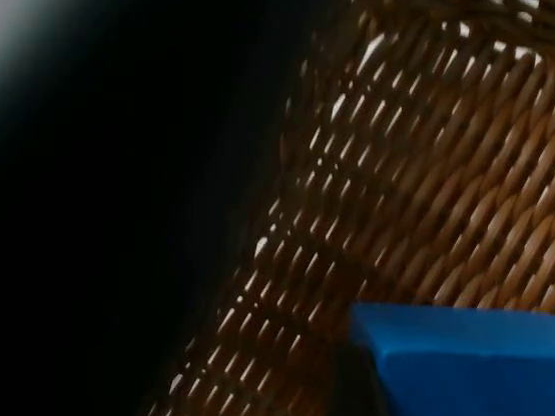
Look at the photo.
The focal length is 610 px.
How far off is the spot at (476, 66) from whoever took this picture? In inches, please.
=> 10.3
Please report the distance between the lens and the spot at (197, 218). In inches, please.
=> 10.3
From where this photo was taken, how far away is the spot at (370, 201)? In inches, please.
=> 9.9
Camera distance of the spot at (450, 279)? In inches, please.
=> 9.5
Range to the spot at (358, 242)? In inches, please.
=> 9.8
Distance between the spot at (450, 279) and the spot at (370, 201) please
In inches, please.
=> 1.7
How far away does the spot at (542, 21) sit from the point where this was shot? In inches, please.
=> 9.9
